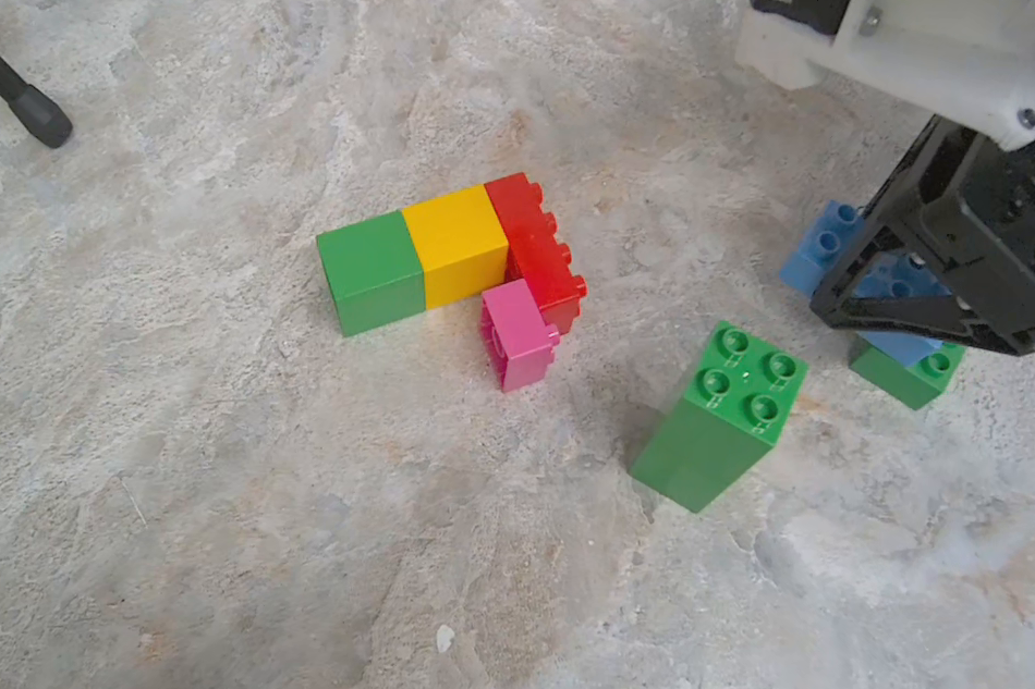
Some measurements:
From the green brick seen at column 720, row 426 to the yellow brick seen at column 459, row 235 it is 5 inches.
The distance from the camera to the yellow brick seen at column 459, row 235 is 12 inches.
The distance between the lens and the green brick seen at column 720, row 426 is 9 inches.
